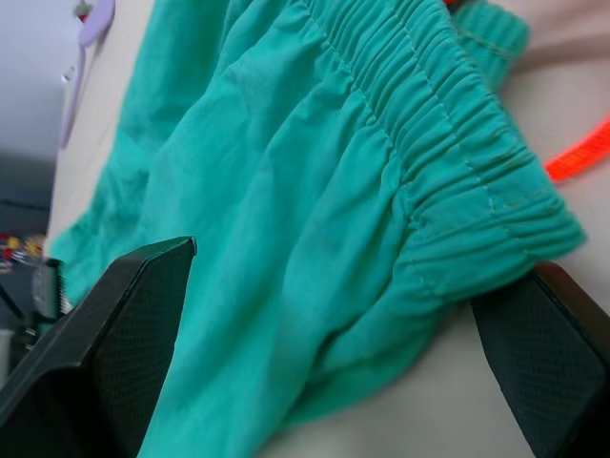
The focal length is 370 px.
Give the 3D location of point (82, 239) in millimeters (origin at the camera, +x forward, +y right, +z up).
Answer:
(343, -206, -14)

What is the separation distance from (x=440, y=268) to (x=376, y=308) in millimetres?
20

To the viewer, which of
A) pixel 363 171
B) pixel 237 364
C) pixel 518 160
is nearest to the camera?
pixel 518 160

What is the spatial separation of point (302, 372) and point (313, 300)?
0.069 ft

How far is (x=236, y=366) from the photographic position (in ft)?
0.432

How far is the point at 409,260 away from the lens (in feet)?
0.264

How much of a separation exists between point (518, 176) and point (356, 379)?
0.215 feet

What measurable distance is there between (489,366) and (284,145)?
0.083m

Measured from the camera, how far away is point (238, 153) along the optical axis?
5.90 inches

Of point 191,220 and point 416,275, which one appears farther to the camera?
point 191,220

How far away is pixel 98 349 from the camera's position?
0.185ft

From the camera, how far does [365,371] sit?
0.325 ft

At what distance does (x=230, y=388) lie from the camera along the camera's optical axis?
134 millimetres

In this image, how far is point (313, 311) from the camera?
100mm

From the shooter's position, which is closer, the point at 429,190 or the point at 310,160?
the point at 429,190

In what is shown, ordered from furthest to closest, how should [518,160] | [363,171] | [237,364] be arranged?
1. [237,364]
2. [363,171]
3. [518,160]

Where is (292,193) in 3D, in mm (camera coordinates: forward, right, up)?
(119, -4, 10)

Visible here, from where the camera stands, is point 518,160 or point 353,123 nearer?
point 518,160

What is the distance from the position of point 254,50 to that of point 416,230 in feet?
0.315

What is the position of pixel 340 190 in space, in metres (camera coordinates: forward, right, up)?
(0.098, 0.009, 0.009)

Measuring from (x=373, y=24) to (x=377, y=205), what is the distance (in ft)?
0.154

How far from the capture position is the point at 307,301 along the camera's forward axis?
0.102 metres

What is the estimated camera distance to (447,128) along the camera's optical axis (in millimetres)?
77
